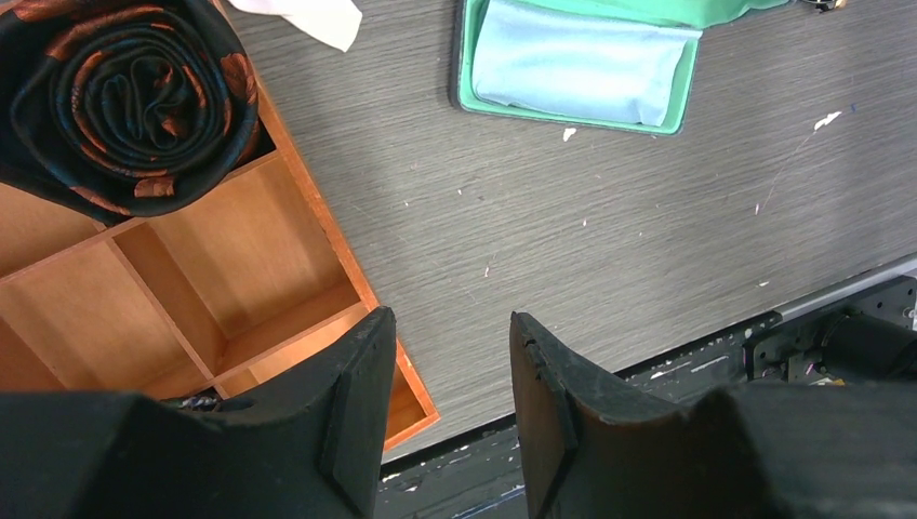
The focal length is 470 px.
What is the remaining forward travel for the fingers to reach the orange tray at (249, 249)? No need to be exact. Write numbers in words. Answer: Ninety-three millimetres.
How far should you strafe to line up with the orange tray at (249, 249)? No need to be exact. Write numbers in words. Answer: Left: one hundred sixteen millimetres.
